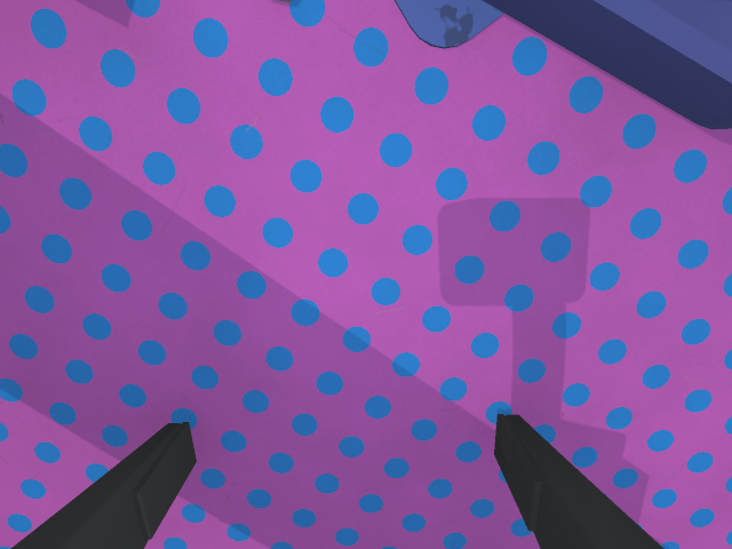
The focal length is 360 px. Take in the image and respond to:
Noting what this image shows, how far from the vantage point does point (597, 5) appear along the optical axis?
7.2cm

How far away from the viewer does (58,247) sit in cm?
10.6

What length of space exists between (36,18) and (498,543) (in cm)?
21.9

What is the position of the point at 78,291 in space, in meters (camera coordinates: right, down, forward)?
(-0.088, 0.005, 0.110)

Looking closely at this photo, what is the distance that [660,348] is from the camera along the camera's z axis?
114mm

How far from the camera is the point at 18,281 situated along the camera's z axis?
0.358 ft

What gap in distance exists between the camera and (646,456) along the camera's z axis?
126 millimetres

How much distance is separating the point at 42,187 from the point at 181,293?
0.155 ft

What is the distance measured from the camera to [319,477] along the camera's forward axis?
0.128 m

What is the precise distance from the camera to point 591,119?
9.6 cm

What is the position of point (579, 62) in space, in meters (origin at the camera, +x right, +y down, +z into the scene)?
(0.055, -0.055, 0.093)

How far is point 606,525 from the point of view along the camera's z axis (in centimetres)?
7.4

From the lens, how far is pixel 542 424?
0.122 m

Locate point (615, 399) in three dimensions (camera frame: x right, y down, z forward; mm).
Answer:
(83, 42, 119)
